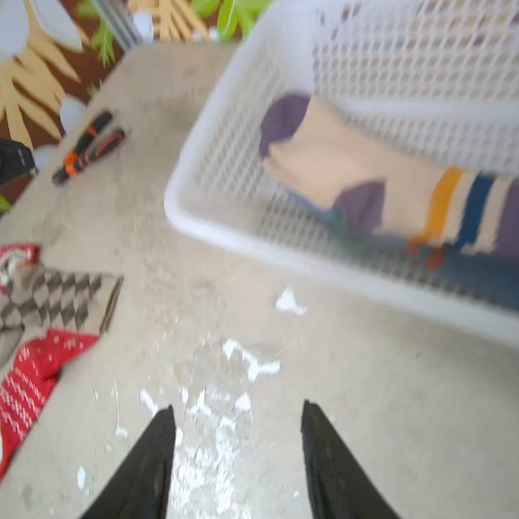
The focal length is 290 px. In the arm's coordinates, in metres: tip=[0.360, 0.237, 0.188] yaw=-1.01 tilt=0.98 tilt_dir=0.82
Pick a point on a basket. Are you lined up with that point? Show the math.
Basket: at (510, 87)
Where the gripper would land if it went straight down: (313, 420)
Gap right in the picture ≈ 0.208 m
Gap up in the picture ≈ 0.251 m
Picture right, in the arm's axes = (cos(yaw), sin(yaw)) = (cos(-1.01), sin(-1.01)) = (0.532, -0.847)
Picture up, in the arm's axes = (-sin(yaw), cos(yaw)) = (0.847, 0.532)
Move = gap right × picture right + gap up × picture up = 0.208 × (0.532, -0.847) + 0.251 × (0.847, 0.532) = (0.323, -0.043) m
Target = tip + move = (0.360, 0.237) + (0.323, -0.043) = (0.683, 0.194) m
Length of the move = √(0.323² + (-0.043)²) = 0.326 m
Lined up (within 0.02 m)? 0.326 ≥ 0.02, so no
